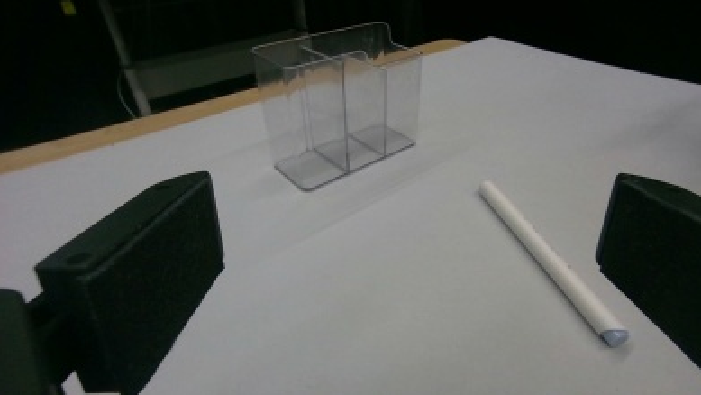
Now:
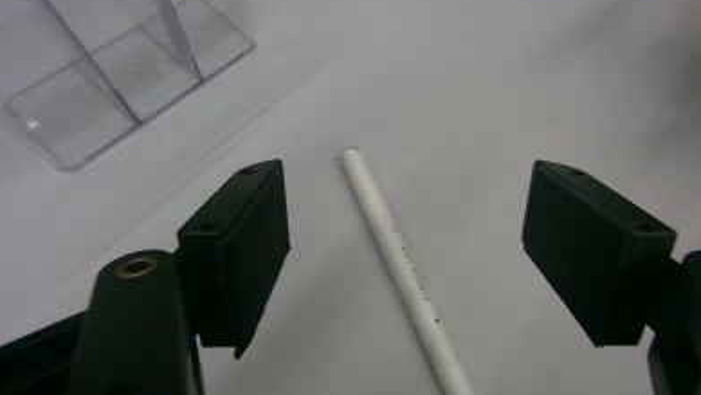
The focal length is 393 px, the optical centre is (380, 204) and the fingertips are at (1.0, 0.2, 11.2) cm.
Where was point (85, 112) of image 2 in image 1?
[317, 168]
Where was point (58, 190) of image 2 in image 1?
[300, 200]
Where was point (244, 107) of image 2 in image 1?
[410, 170]
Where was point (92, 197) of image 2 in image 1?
[317, 206]
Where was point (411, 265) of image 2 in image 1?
[541, 236]
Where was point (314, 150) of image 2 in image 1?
[459, 188]
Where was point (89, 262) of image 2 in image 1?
[314, 233]
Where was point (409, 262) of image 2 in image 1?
[539, 235]
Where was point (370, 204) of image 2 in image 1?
[505, 207]
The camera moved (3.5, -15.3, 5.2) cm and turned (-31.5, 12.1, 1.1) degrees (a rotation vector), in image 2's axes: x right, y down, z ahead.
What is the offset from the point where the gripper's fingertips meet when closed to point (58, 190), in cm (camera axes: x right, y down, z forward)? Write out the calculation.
Match in image 1: (300, 200)
Lens distortion: small
With the camera's turn undone = (300, 200) rotated by (31.5, -12.1, -1.1) degrees = (179, -51)
Shift in y = -51 − 190 = -241 px
Pixels from centre = -51 − 204 = -255 px
Depth = (focal length × move down − pixels from centre × move ahead) ÷ shift = (393 × (-15.3) − (-255) × 5.2) ÷ (-241) = (-6012.9 − (-1326)) ÷ (-241) = -4686.9 ÷ (-241) = 19.4 cm
Right of the camera ≈ -16.1 cm
Down from the camera ≈ -0.7 cm
From the fingertips = (right, down, depth) − fingertips = (-16.1, -0.7, 19.4) − (1.0, 0.2, 11.2) = (-17.1, -0.9, 8.2) cm
If I closed now, would that point be between the fingertips? no
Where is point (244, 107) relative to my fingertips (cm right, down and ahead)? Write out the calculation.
Match in image 1: (410, 170)
Lens distortion: small
With the camera's turn undone = (410, 170) rotated by (31.5, -12.1, -1.1) degrees = (318, -88)
Shift in y = -88 − 107 = -195 px
Pixels from centre = -88 − 204 = -292 px
Depth = (focal length × move down − pixels from centre × move ahead) ÷ shift = (393 × (-15.3) − (-292) × 5.2) ÷ (-195) = (-6012.9 − (-1518.4)) ÷ (-195) = -4494.5 ÷ (-195) = 23.0 cm
Right of the camera = (x − centre x) × depth ÷ focal length = (244 − 380) × 23.0 ÷ 393 = -8.0 cm
Down from the camera = (y − centre y) × depth ÷ focal length = (107 − 204) × 23.0 ÷ 393 = -5.7 cm
From the fingertips = (right, down, depth) − fingertips = (-8.0, -5.7, 23.0) − (1.0, 0.2, 11.2) = (-9.0, -5.9, 11.8) cm
If I closed now, would that point be between the fingertips? no
